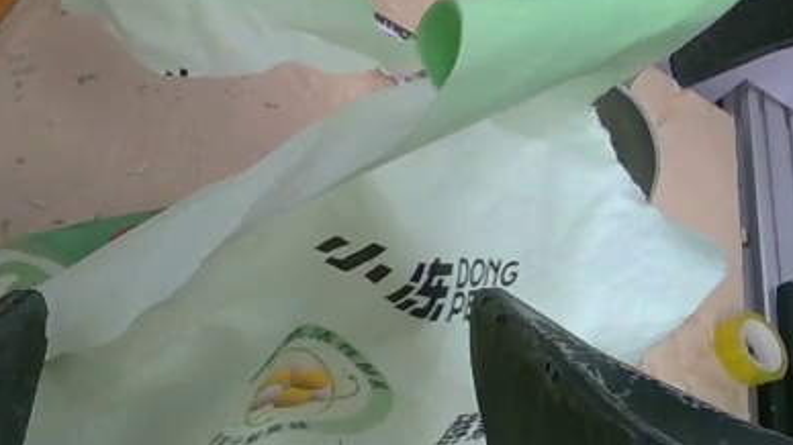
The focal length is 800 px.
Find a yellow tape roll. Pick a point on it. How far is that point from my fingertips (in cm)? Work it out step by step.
Where the fingertips would meet: at (256, 308), depth ≈ 14.8 cm
Yellow tape roll: at (747, 341), depth ≈ 54.4 cm
Ahead = object depth - fingertip depth = 54.4 - 14.8 = 39.6 cm
Right of the fingertips ≈ 31.6 cm
Down from the fingertips ≈ 9.1 cm
Straight-line distance = sqrt(ahead^2 + right^2 + down^2) = sqrt(39.6^2 + 31.6^2 + 9.1^2) = 51.5 cm
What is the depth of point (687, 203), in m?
0.60
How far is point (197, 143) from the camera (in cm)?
43.9
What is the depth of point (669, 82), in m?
0.66
